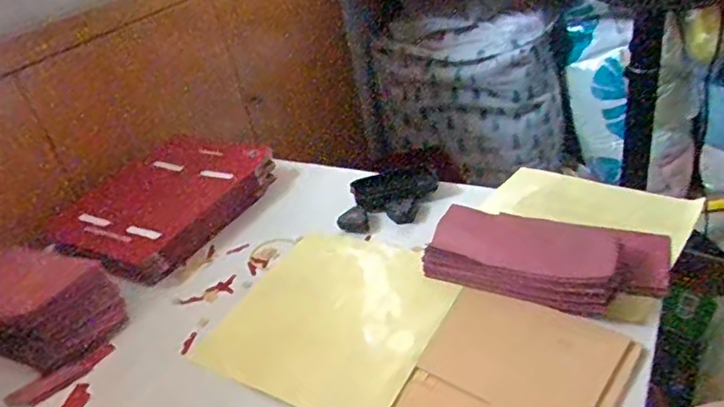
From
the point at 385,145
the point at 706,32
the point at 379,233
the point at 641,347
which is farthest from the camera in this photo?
the point at 385,145

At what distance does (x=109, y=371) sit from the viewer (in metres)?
0.550

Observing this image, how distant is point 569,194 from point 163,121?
0.591 meters

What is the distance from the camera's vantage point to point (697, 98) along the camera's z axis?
54.74 inches

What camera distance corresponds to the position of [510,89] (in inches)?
55.52

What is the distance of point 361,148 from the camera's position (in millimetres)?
1568

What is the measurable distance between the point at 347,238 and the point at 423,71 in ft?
2.822

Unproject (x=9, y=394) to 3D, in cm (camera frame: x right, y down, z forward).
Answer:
(-33.8, 18.3, 53.9)

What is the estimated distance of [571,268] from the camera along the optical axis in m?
0.534

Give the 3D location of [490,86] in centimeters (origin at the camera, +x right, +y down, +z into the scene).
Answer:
(32.4, -29.7, 142.6)

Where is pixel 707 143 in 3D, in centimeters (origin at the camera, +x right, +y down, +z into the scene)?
(89.0, -15.4, 144.9)

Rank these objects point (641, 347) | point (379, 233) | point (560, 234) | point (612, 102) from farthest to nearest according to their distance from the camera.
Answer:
point (612, 102), point (379, 233), point (560, 234), point (641, 347)

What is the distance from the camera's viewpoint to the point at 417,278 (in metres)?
0.604

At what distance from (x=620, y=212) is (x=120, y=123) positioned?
69.0 cm

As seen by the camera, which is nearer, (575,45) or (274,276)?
(274,276)

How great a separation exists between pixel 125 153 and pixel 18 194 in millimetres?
149

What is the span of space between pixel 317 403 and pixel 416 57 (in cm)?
109.5

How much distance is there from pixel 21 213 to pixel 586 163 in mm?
1338

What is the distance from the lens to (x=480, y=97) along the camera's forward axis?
1.446 metres

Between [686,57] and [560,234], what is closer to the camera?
[560,234]

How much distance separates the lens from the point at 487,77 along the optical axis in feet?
4.625

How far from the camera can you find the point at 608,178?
1.545m
